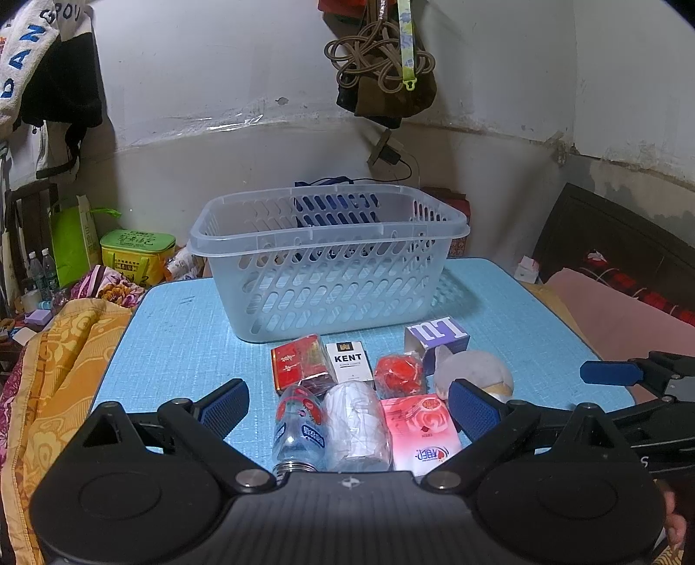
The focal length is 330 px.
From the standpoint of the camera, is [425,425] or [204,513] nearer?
[204,513]

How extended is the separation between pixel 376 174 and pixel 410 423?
0.981m

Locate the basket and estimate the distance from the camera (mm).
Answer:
[330,260], 299 mm

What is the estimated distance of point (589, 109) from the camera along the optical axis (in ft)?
2.821

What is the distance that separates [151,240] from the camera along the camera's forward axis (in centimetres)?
96.1

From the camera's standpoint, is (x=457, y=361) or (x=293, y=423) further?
(x=457, y=361)

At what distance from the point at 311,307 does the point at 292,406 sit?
125mm

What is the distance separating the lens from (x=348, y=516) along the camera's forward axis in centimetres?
4.9

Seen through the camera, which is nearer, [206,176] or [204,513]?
[204,513]

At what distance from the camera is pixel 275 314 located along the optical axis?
1.064ft

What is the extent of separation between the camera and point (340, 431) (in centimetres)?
20.3

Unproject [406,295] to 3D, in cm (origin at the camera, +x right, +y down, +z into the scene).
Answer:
(6.5, -1.4, 35.4)

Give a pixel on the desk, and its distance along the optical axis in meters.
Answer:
[174, 339], 0.343 meters

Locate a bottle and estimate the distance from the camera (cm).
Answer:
(300, 430), 20.8 cm

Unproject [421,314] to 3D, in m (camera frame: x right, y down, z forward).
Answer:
(0.087, 0.006, 0.378)

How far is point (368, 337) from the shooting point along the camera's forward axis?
0.357 metres

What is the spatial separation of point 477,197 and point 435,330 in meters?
1.033

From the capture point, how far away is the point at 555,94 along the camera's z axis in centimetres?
90.6

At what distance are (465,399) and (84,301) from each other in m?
1.003

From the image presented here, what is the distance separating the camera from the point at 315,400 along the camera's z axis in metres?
0.238
